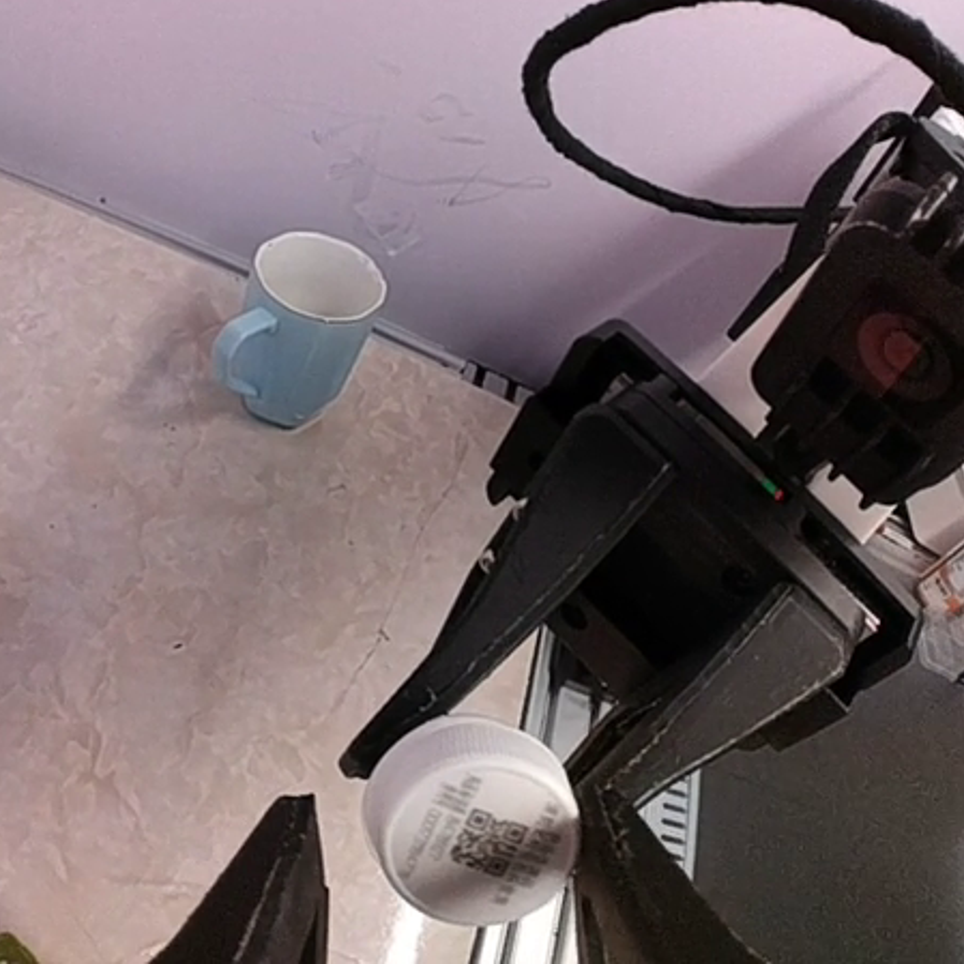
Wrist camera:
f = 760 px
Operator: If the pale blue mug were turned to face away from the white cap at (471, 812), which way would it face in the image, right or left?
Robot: left
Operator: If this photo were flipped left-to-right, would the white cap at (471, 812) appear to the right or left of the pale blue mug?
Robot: left
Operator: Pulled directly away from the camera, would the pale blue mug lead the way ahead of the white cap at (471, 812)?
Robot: yes
